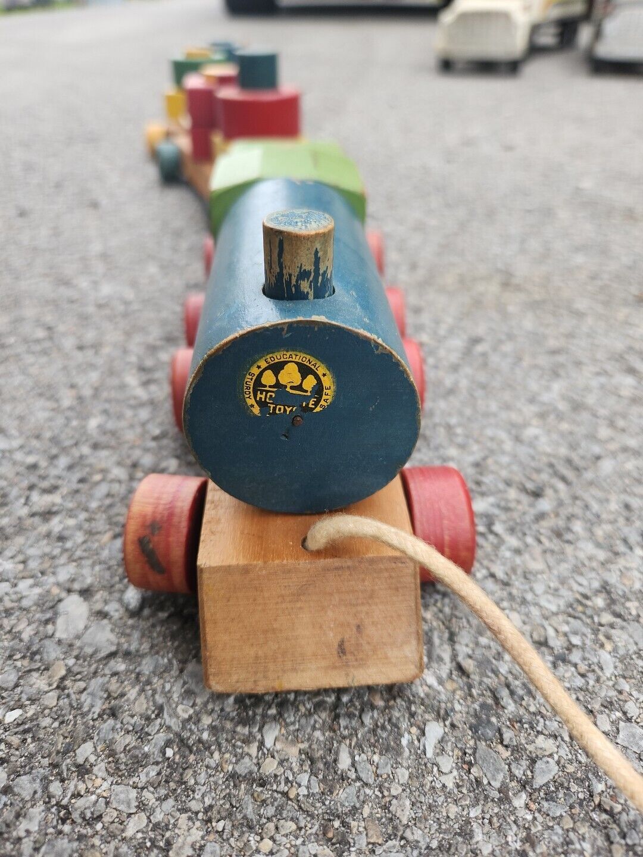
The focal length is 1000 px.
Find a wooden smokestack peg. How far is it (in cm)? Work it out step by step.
Location: (298, 255)
Opposite edges: (297, 299), (298, 208)
Span in the image = √((298 - 297)² + (299 - 208)²) = 91 px
Real span ≈ 2.5 cm
Distance from the camera = focal length × real span / span in the image = 1000 × 2.5 / 91 = 27.5 cm
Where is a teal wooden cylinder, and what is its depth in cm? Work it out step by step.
Location: (296, 368)
Opposite edges: (278, 178), (312, 510)
Span in the image = √((312 - 278)² + (510 - 178)²) = 334 px
Real span ≈ 9.7 cm
Distance from the camera = focal length × real span / span in the image = 1000 × 9.7 / 334 = 29.0 cm
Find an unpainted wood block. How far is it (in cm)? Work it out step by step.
Location: (304, 601)
Opposite edges: (198, 584), (421, 619)
Span in the image = √((421 - 198)² + (619 - 584)²) = 226 px
Real span ≈ 6.9 cm
Distance from the camera = focal length × real span / span in the image = 1000 × 6.9 / 226 = 30.5 cm
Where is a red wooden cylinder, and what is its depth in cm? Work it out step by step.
Location: (165, 532)
Opposite edges: (156, 590), (173, 475)
Span in the image = √((173 - 156)² + (590 - 475)²) = 116 px
Real span ≈ 3.8 cm
Distance from the camera = focal length × real span / span in the image = 1000 × 3.8 / 116 = 32.8 cm
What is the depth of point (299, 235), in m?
0.275
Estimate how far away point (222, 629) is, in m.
0.305
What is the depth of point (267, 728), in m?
0.308
